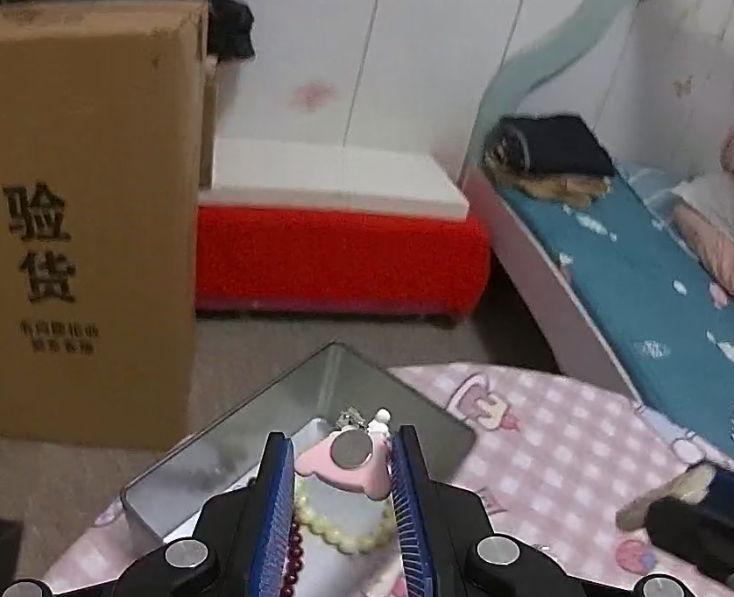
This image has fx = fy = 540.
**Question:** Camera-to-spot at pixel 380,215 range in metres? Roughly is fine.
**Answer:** 1.3 m.

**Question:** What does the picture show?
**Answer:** A gripper holds a small item over a metal box of beads on a checked cloth, with a bed, a cardboard box and a low bench-like piece behind.

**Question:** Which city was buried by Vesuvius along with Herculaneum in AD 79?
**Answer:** Pompeii was buried by the eruption too.

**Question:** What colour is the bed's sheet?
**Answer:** Teal blue with a pattern

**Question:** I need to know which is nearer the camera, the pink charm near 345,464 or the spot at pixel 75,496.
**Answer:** The pink charm near 345,464.

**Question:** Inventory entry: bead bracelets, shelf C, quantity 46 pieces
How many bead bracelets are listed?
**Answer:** The inventory lists 46 pieces.

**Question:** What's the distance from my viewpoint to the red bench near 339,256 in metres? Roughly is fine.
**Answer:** 1.3 m.

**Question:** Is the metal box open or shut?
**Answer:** The metal box is open.

